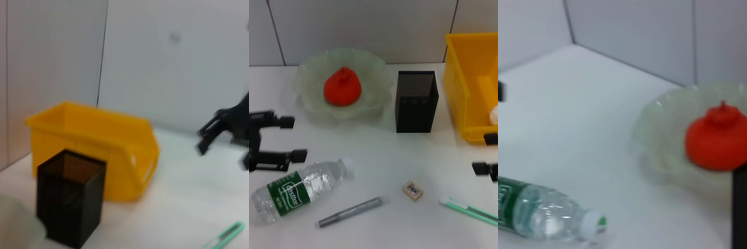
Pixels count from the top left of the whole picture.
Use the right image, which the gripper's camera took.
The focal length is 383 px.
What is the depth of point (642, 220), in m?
0.45
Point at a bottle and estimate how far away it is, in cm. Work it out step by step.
Location: (531, 209)
Opposite edges: (528, 238), (542, 185)
Apparent size = sqrt((542 - 528)^2 + (238 - 185)^2) = 55 px
Real size: about 6.1 cm
Distance from the camera = focal length * real size / apparent size = 383 * 6.1 / 55 = 42.5 cm
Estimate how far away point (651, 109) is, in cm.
53.8
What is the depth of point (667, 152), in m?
0.52
